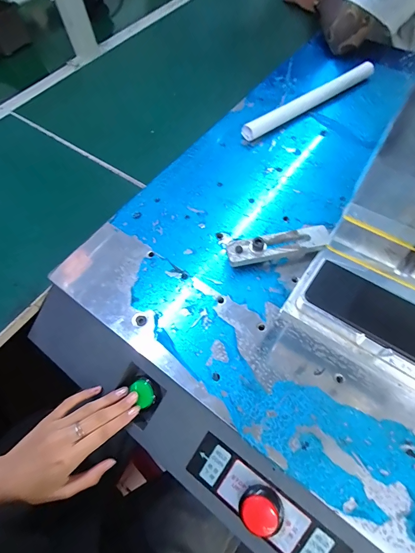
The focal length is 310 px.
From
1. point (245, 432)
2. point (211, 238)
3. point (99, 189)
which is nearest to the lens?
point (245, 432)

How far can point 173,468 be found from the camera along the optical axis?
0.352m

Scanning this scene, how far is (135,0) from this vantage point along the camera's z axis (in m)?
0.945

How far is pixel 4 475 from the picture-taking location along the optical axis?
32.7cm

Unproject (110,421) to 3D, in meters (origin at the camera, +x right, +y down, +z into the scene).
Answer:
(-0.115, 0.172, 0.364)

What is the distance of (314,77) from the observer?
62.0 centimetres

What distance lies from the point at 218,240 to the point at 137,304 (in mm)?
141

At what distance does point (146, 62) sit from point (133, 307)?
735 mm

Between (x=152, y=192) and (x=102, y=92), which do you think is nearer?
(x=152, y=192)

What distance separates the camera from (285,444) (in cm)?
30.6

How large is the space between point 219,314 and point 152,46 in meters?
0.796

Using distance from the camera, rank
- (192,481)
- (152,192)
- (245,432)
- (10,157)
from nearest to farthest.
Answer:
1. (245,432)
2. (192,481)
3. (152,192)
4. (10,157)

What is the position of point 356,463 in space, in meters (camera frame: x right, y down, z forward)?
(0.144, 0.180, 0.295)

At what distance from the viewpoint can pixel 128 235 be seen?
0.445 m

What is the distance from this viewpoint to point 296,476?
11.54 inches

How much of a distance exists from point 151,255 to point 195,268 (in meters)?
0.067

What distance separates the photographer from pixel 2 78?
788mm

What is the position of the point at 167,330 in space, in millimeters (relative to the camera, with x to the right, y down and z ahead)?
(-49, 66, 372)

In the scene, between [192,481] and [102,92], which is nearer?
[192,481]

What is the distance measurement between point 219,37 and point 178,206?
72.5cm

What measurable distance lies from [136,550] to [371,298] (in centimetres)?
45.6

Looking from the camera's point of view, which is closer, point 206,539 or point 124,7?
point 206,539

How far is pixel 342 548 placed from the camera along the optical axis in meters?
0.290
